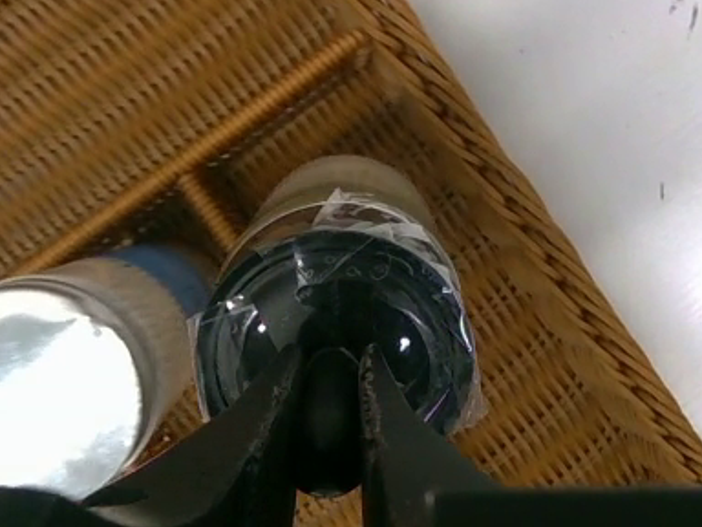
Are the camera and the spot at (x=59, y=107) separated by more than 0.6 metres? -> nope
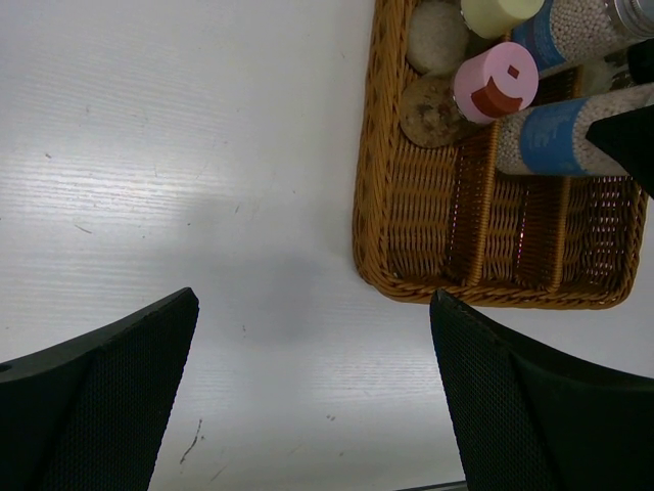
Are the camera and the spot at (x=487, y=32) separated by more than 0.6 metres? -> nope
